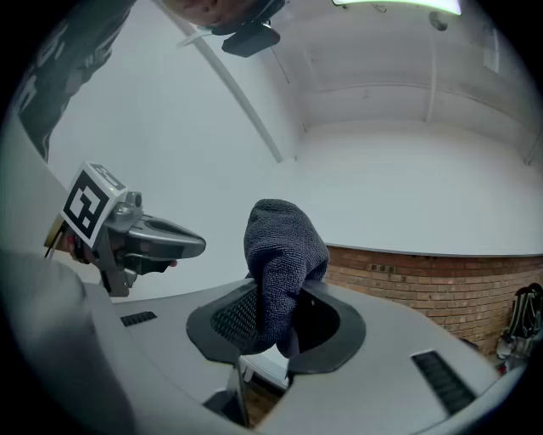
Work out how far the point at 283,180 is from the camera's viewpoint. Answer in centimetres. Answer: 123.2
Say the depth of the dark blue terry cloth at pixel 282,256. Answer in centimetres. Answer: 8.4
If I drew a straight line from the dark blue terry cloth at pixel 282,256 to the point at 381,216, how long would it be, in centimetres? Answer: 106.5
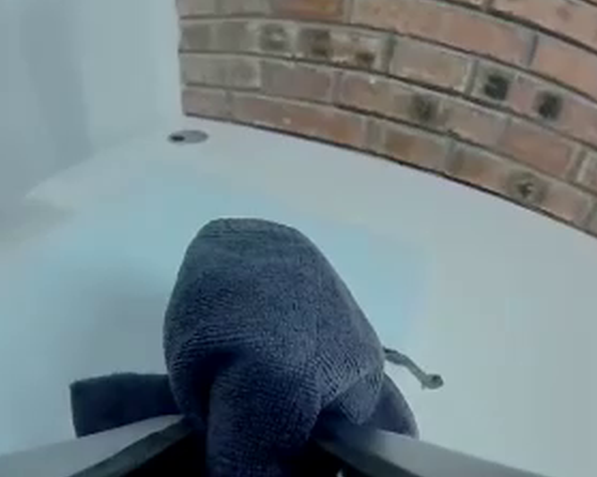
Work out how far the point at 426,351 is from the camera's viewpoint. Answer in centimetres. Answer: 24.7
Say the depth of the point at 180,129. Answer in centimetres. Answer: 53.6
If I drew a straight line from the dark blue cloth at pixel 264,339 to the point at 180,129, how long would it be, in centimetres? Answer: 54.2
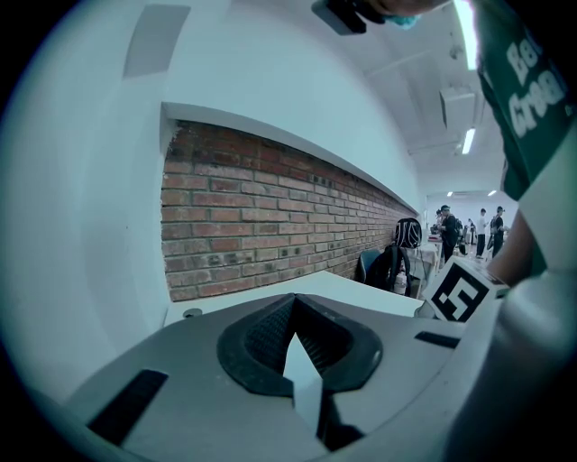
Work out how far the dark bag at pixel 398,263 is from the camera's viewpoint. Answer in centimetres. Answer: 89.2
Say the depth of the point at 333,115. Answer in centimetres. Answer: 65.9
If I drew a straight line from the point at 280,198 to the dark bag at pixel 398,263, how long would it be, in centimetres? Answer: 100.2
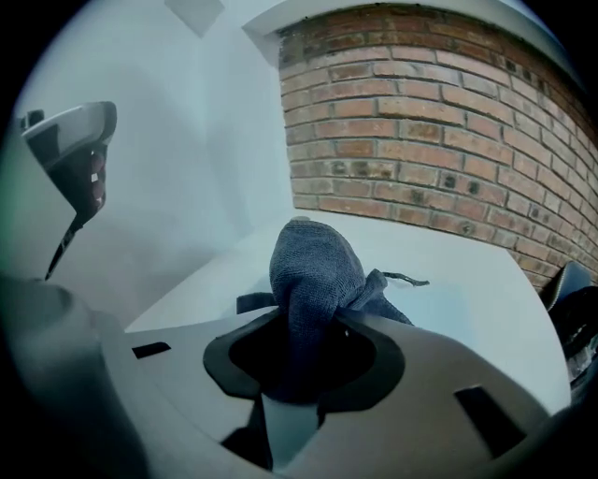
Work out how far the point at 332,248 is from the camera's viewpoint. Answer in centimetres. Answer: 10.0
Say the depth of the point at 323,188. Answer in centimetres. Answer: 47.3
If I drew a straight line from the point at 336,196 to the point at 261,174, how long would it be, in centimetres? Answer: 25.8
